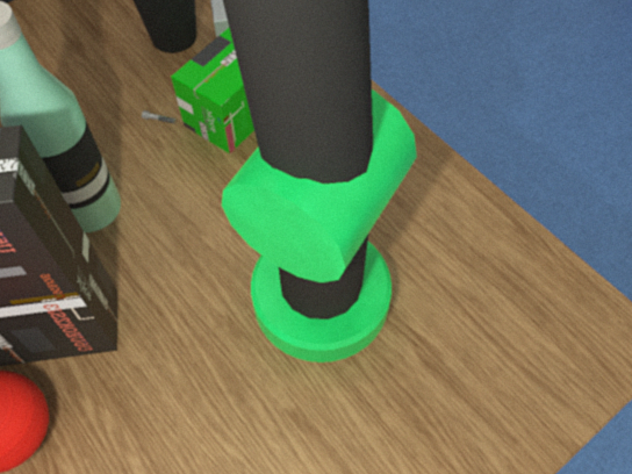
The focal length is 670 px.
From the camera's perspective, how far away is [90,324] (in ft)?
1.710

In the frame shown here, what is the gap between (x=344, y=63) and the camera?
0.325 meters

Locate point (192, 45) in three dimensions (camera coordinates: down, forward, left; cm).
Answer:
(-21.9, 76.5, 14.2)

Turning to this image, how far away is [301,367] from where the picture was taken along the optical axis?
0.562 meters

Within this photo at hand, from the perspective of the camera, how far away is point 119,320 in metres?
0.586

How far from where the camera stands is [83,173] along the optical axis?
1.868ft

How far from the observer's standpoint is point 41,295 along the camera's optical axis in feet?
1.548

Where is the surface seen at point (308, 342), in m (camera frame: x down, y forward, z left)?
(0.085, 0.536, 0.006)

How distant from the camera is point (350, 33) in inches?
12.38

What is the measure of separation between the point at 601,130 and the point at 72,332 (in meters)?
1.385

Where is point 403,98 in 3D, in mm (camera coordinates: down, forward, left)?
(-337, 1620, -213)

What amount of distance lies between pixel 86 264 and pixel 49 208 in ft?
0.266

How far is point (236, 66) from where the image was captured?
25.40 inches

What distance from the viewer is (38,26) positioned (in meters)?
0.784
